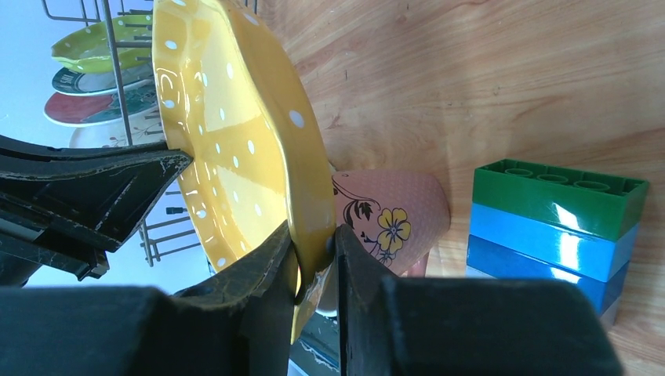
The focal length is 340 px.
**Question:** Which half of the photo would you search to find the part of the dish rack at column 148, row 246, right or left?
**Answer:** left

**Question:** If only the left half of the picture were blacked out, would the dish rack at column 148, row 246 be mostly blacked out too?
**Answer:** yes

